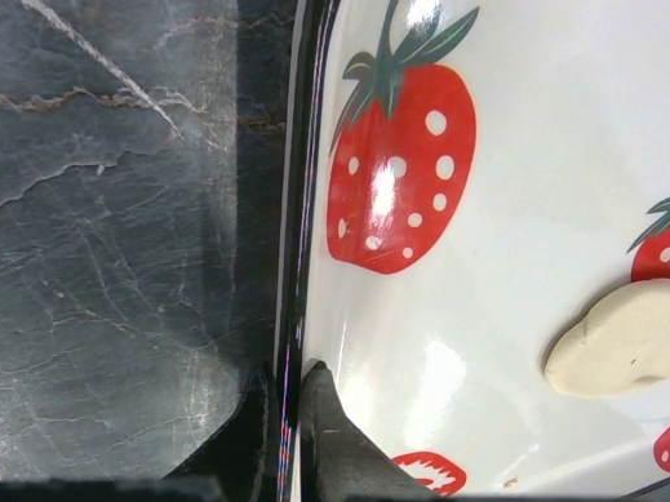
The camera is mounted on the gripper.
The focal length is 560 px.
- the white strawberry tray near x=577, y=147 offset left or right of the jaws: 7.7 cm right
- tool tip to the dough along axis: 4.5 cm
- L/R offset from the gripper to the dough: 13.5 cm right
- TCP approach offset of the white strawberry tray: 4.9 cm
